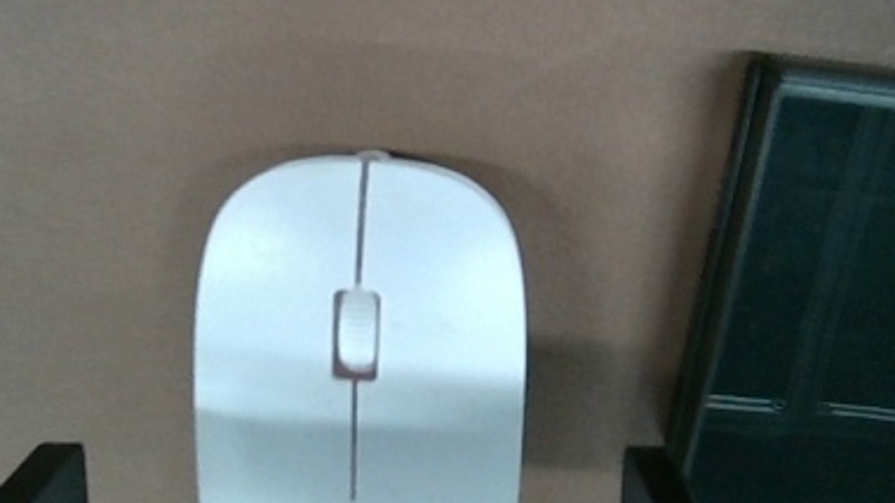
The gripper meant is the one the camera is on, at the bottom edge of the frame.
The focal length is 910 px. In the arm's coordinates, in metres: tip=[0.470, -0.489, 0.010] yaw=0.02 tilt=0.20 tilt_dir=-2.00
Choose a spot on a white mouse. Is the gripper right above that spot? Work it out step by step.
White mouse: pixel (358, 417)
Going straight down, the gripper lands at: (354, 497)
Offset right in the picture ≈ 0.002 m
Offset up in the picture ≈ 0.022 m
Picture right, in the arm's axes = (cos(yaw), sin(yaw)) = (cos(0.02), sin(0.02)) = (1.000, 0.020)
Picture up, in the arm's axes = (-sin(yaw), cos(yaw)) = (-0.020, 1.000)
Move = offset right × picture right + offset up × picture up = 0.002 × (1.000, 0.020) + 0.022 × (-0.020, 1.000) = (0.002, 0.022) m
Goal = tip + move = (0.470, -0.489) + (0.002, 0.022) = (0.472, -0.467) m
Distance to move = √(0.002² + 0.022²) = 0.022 m
Lined up (within 0.02 m)? 0.022 ≥ 0.02, so no
